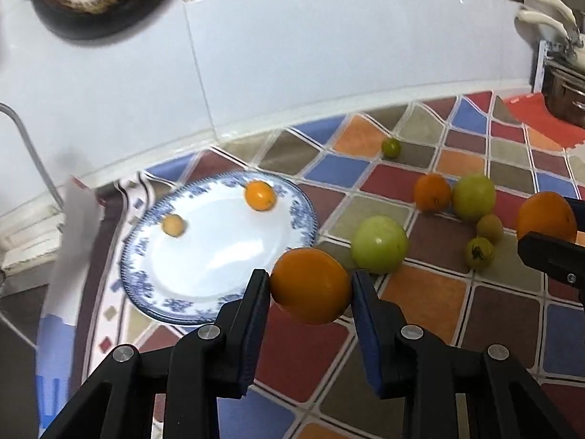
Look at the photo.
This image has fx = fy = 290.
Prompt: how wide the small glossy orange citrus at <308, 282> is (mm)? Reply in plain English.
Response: The span of the small glossy orange citrus at <308, 282> from edge to edge is 33 millimeters.

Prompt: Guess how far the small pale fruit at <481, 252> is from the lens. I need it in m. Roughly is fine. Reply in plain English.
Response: From where the picture was taken, the small pale fruit at <481, 252> is about 0.22 meters away.

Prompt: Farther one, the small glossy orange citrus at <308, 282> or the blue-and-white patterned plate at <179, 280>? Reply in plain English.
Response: Out of the small glossy orange citrus at <308, 282> and the blue-and-white patterned plate at <179, 280>, the one further from the camera is the blue-and-white patterned plate.

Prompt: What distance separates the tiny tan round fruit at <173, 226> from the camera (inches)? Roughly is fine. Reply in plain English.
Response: The tiny tan round fruit at <173, 226> sits 12 inches from the camera.

